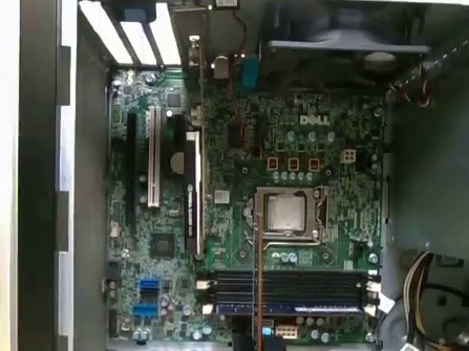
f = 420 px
I need the width of the motherboard at [299, 154]. Answer in centimeters.
Answer:
24.4 cm.
